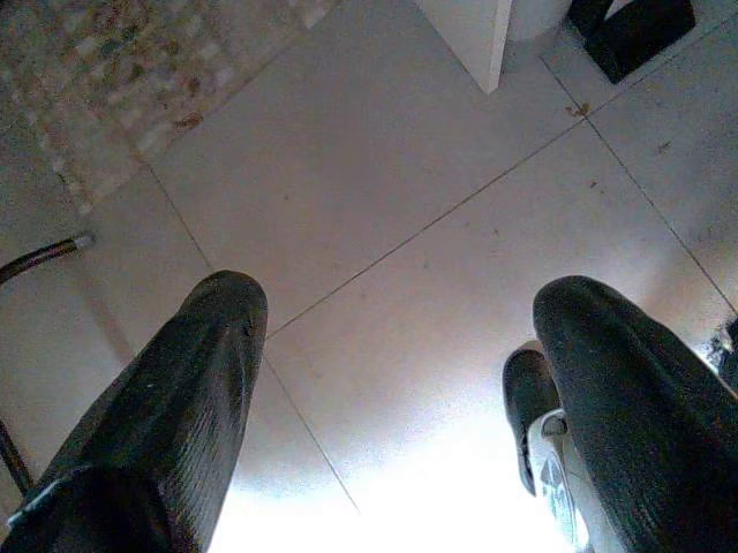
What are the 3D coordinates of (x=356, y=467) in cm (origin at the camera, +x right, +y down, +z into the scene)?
(-2.5, 28.3, 67.8)

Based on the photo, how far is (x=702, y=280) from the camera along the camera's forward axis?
0.589 meters

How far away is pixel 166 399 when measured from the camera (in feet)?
0.199

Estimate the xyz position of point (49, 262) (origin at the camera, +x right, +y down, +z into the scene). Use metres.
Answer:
(-0.560, -0.020, 0.795)

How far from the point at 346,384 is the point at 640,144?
1.697ft

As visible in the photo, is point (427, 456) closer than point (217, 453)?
No

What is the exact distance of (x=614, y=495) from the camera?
7.4 centimetres

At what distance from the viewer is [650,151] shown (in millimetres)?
605

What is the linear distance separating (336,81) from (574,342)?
0.683 metres

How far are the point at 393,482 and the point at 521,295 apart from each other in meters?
0.323

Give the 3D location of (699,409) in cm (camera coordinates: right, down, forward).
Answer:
(4.3, 1.8, 6.0)

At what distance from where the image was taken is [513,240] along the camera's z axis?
2.089 ft

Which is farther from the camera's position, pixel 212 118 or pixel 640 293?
pixel 212 118

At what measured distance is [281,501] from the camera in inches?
27.67

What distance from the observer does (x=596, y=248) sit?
2.022 ft

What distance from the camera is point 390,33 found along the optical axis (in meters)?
0.672

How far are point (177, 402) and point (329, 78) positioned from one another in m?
0.707

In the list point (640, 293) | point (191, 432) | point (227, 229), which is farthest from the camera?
point (227, 229)

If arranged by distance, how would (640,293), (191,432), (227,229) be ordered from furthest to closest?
1. (227,229)
2. (640,293)
3. (191,432)

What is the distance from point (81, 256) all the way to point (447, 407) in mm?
651

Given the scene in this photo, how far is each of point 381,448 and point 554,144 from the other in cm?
48.9

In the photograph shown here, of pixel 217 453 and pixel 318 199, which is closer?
pixel 217 453

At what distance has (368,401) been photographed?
674 mm
